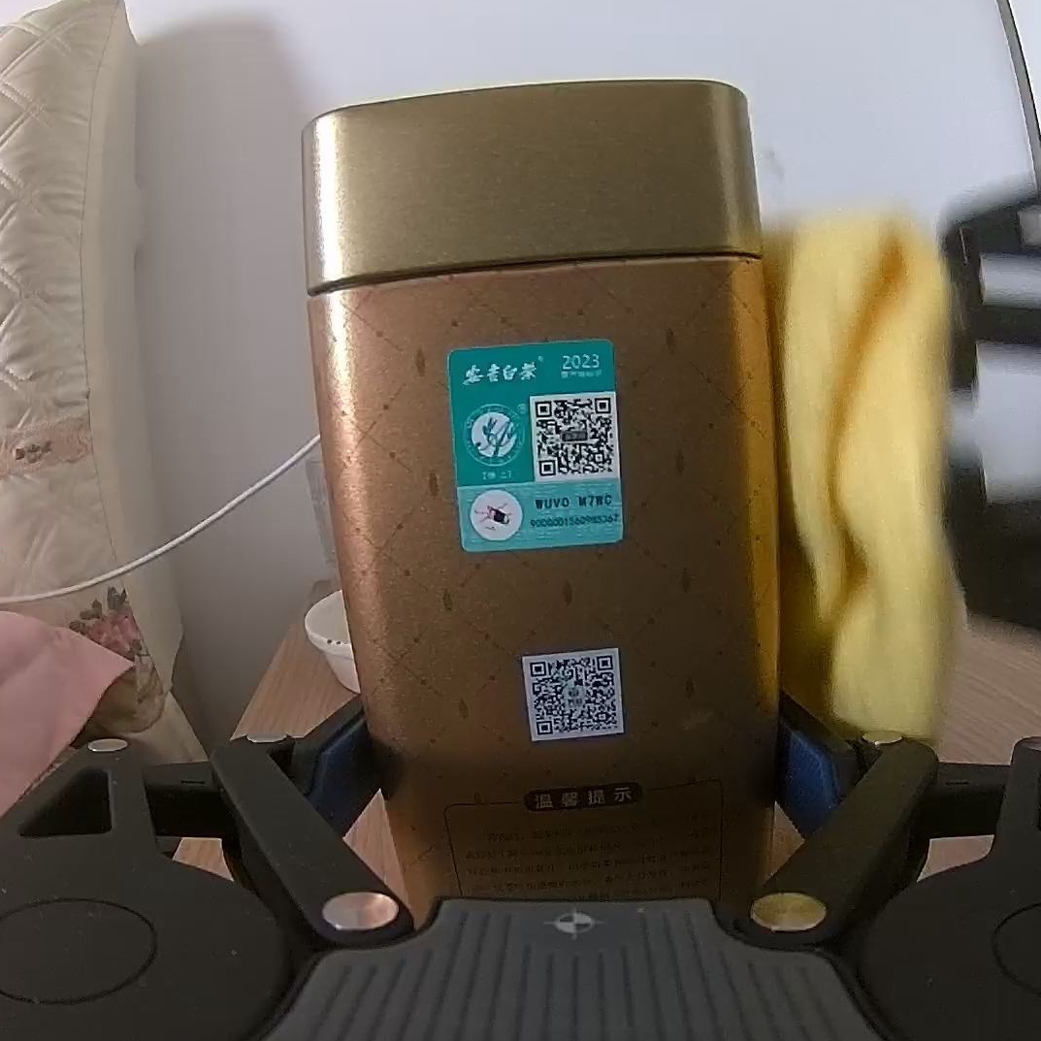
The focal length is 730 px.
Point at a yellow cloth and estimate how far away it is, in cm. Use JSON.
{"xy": [871, 665], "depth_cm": 11.3}
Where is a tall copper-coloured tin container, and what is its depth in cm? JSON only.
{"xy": [536, 309], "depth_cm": 9.4}
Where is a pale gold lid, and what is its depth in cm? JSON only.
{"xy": [580, 170], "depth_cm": 9.1}
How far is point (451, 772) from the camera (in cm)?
10.6
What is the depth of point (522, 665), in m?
0.103
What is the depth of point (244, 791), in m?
0.081
